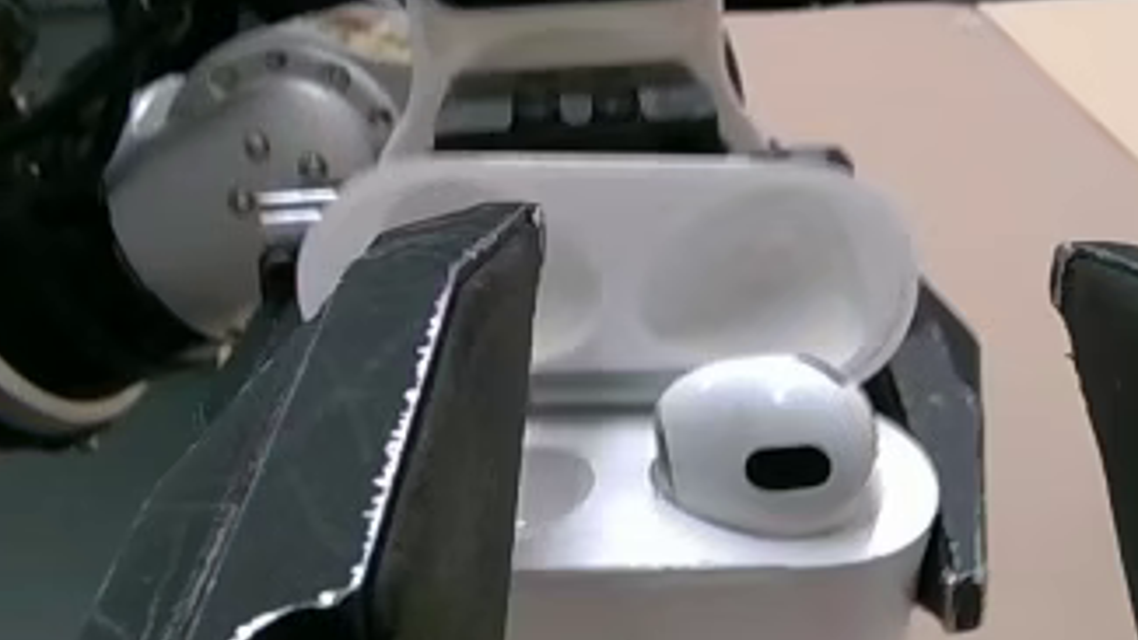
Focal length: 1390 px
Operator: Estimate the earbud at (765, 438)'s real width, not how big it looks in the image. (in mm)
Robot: 19 mm
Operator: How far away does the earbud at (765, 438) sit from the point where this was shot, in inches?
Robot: 4.9 in
